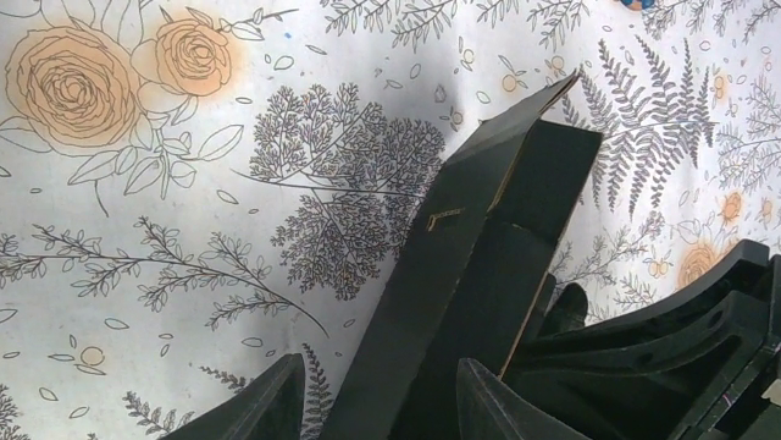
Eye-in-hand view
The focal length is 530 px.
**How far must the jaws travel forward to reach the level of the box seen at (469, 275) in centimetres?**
roughly 3.3 cm

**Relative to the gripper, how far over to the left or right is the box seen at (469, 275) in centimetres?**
right 2.7 cm

